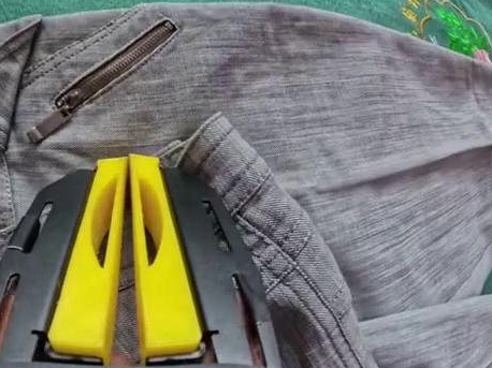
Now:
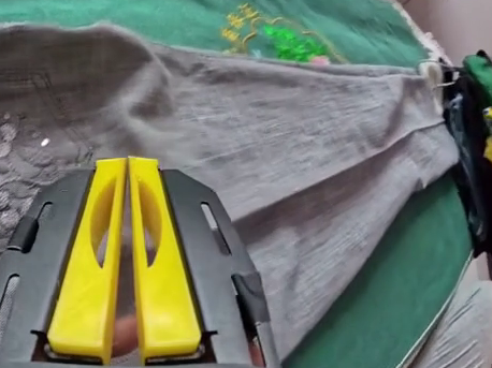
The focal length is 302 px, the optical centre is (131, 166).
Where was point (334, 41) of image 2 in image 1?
[490, 32]
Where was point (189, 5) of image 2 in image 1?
out of view
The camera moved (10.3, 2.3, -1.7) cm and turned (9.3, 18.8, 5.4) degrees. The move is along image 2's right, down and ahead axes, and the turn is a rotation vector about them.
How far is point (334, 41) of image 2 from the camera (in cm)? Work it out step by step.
Match in image 1: (490, 32)
Lens distortion: too large to triangulate
Depth by eye ≈ 56.9 cm
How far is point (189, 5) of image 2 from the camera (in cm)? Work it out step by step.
Match in image 1: out of view, so can't triangulate
Depth by eye ≈ 46.0 cm
